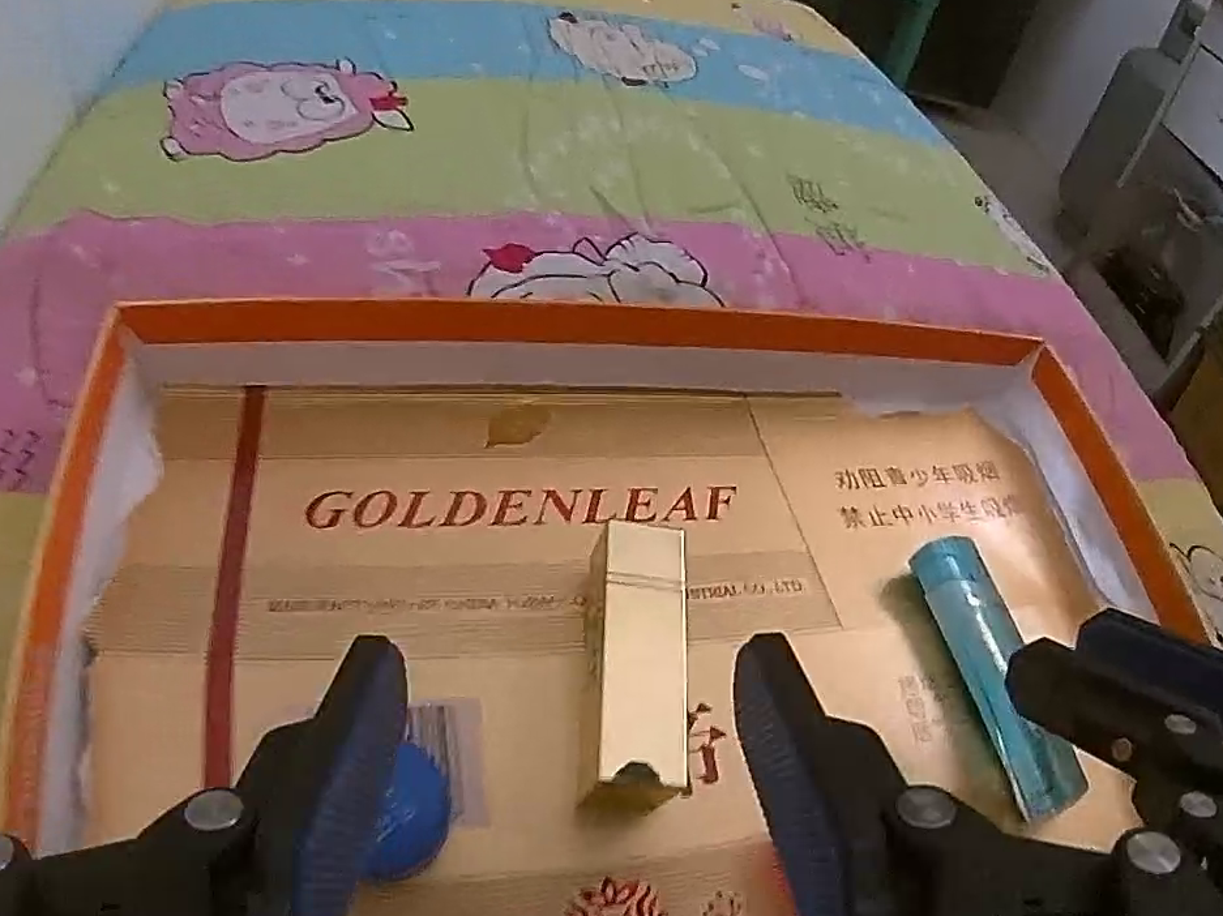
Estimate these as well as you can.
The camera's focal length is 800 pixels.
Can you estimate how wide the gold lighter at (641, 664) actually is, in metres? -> 0.020 metres
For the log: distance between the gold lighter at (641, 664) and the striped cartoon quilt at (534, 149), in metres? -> 0.247 metres
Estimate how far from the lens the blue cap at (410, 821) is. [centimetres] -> 13.5 centimetres
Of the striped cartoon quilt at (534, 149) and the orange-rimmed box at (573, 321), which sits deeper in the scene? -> the striped cartoon quilt
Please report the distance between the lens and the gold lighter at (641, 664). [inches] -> 6.3 inches
